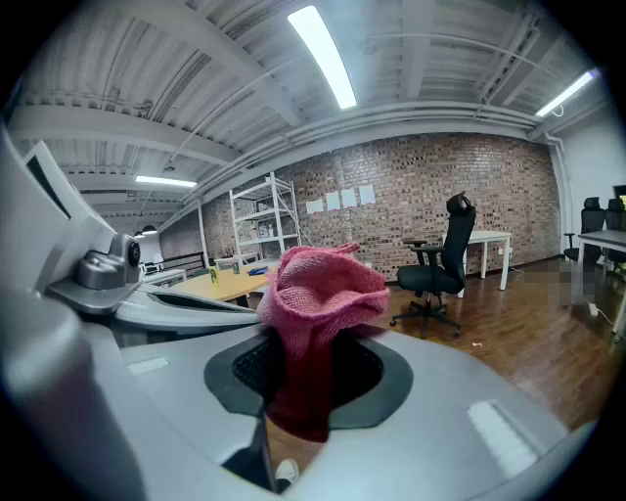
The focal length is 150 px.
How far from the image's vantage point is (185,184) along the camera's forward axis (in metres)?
2.272

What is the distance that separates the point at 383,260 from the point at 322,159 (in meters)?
1.991

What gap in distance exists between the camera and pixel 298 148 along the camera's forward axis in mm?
2466

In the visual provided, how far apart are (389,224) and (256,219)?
2.472m

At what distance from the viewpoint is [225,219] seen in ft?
11.218

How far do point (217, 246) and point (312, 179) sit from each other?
3.094 meters

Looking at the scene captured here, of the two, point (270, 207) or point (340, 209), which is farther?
point (270, 207)

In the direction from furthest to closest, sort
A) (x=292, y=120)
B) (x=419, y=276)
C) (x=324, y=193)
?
(x=324, y=193) → (x=292, y=120) → (x=419, y=276)

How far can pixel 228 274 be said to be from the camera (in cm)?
131.4

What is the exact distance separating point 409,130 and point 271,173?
231.9 cm

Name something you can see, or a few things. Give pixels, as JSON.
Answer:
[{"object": "bunched pink cloth", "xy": [318, 290]}]

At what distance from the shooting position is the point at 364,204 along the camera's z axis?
87.16 inches

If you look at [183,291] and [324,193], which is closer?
[183,291]

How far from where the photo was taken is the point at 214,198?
11.508 feet

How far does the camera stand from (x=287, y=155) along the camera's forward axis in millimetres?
2576

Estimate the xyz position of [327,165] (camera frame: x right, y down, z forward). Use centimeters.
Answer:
(26.5, -138.9, 233.5)

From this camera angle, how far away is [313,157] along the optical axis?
7.861ft

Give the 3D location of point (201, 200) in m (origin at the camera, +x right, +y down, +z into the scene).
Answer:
(-3.286, -1.405, 3.723)
